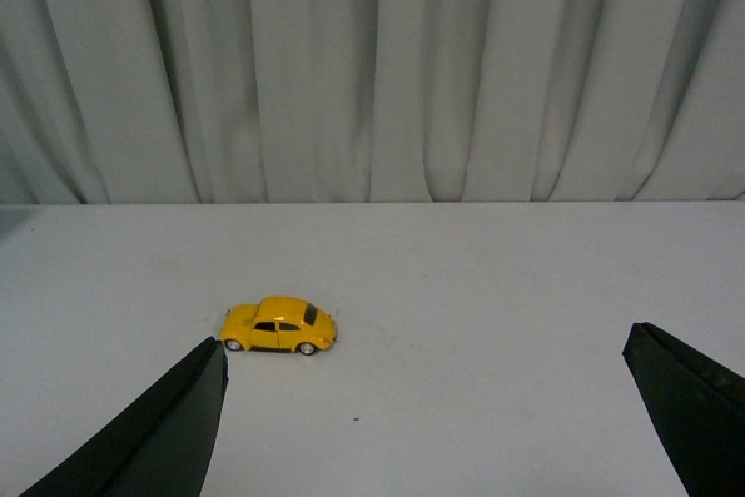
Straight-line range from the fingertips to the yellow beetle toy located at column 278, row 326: 32.8 cm.
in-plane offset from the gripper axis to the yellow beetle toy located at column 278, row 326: Left 8.0 cm, down 20.7 cm.
